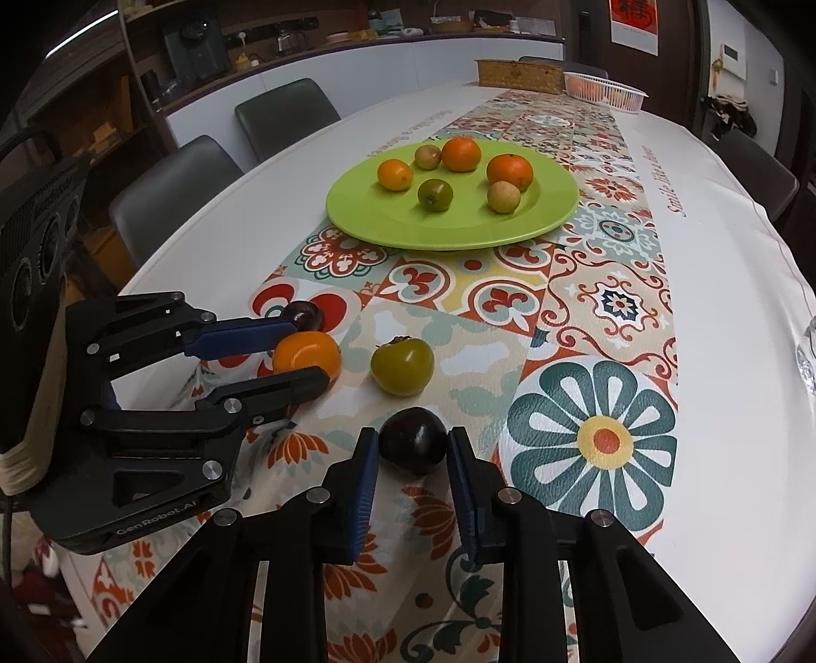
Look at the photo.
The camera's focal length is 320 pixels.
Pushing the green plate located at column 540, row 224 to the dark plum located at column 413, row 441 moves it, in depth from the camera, closer
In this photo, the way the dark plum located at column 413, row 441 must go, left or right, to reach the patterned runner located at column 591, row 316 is right.
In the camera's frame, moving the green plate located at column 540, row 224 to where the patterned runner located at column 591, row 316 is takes 2.0 cm right, 6.4 cm down and 2.3 cm back.
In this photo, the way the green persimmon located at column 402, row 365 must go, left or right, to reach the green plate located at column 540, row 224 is right.
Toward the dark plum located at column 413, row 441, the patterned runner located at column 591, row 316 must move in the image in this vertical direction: down.
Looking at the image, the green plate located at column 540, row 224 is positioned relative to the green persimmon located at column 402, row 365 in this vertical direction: up.
